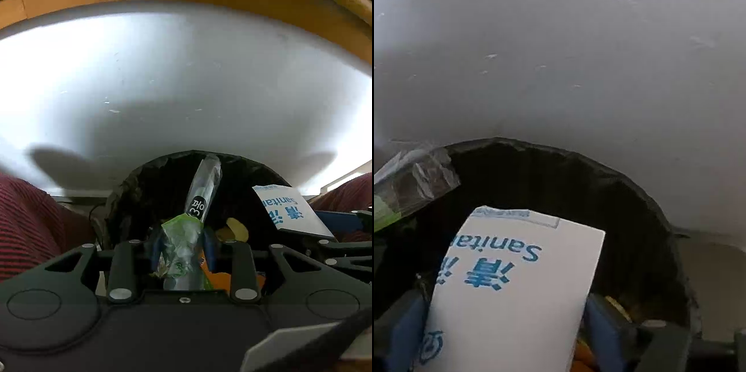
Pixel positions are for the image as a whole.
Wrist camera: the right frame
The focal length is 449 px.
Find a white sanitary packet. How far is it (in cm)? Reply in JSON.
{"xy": [508, 310], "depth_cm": 13.7}
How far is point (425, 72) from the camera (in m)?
0.333
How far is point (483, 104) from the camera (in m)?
0.351
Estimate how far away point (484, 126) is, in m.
0.383
